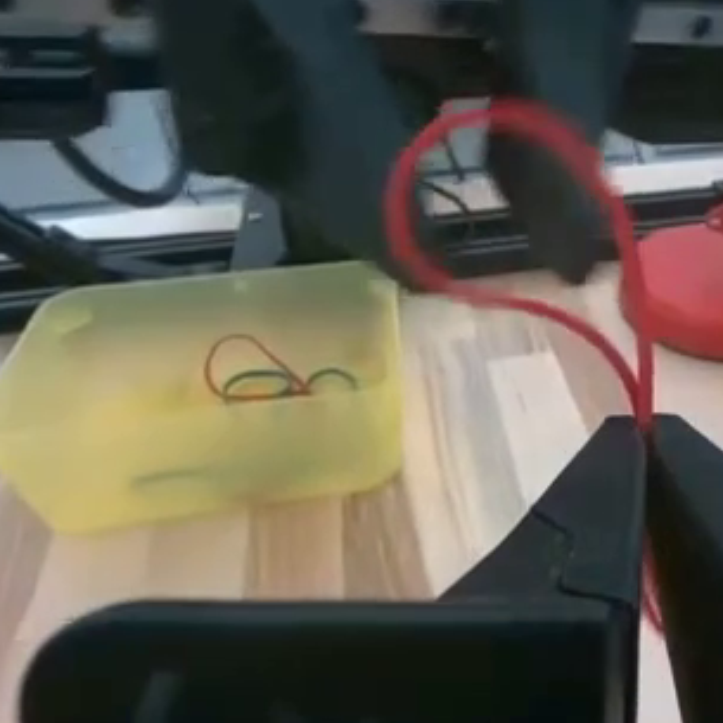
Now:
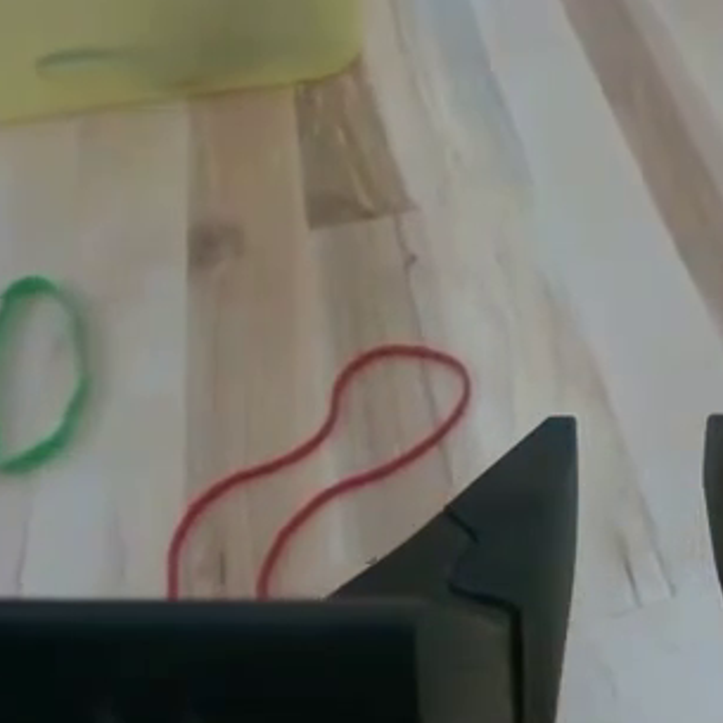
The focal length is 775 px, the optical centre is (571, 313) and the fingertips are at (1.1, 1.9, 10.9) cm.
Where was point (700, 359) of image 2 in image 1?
out of view
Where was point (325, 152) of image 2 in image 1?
[365, 564]
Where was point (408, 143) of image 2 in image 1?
[439, 547]
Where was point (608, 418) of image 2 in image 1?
out of view
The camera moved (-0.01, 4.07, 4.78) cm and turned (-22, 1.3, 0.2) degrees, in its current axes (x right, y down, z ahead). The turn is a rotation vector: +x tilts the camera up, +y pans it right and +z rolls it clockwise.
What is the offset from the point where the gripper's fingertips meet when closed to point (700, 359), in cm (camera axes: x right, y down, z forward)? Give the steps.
Match in image 1: out of view, so can't triangulate
Depth by eye: about 26.1 cm
Right of the camera = (x - centre x) * depth / focal length = (700 - 571) * 26.1 / 775 = 4.3 cm
Down from the camera = (y - centre y) * depth / focal length = (359 - 313) * 26.1 / 775 = 1.5 cm
Offset = (right, down, depth) - fingertips = (4.3, 1.5, 26.1) - (1.1, 1.9, 10.9) = (3.2, -0.4, 15.2) cm
Would the fingertips close on that exact spot? no
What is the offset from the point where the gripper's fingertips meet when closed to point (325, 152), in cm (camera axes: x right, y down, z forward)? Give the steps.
Match in image 1: (365, 564)
Lens distortion: small
With the camera's turn undone = (365, 564) rotated by (22, -1.3, -0.2) degrees = (356, 259)
Shift in y = 259 - 152 = 107 px
Pixels from centre = 259 - 313 = -54 px
Depth = (focal length * move down - pixels from centre * move ahead) / shift = (775 * 4.07 - (-54) * 4.78) / 107 = (3154.25 - (-258.12)) / 107 = 3412.37 / 107 = 31.9 cm
Right of the camera = (x - centre x) * depth / focal length = (325 - 571) * 31.9 / 775 = -10.1 cm
Down from the camera = (y - centre y) * depth / focal length = (152 - 313) * 31.9 / 775 = -6.6 cm
Offset = (right, down, depth) - fingertips = (-10.1, -6.6, 31.9) - (1.1, 1.9, 10.9) = (-11.2, -8.5, 21.0) cm
Would the fingertips close on that exact spot? no
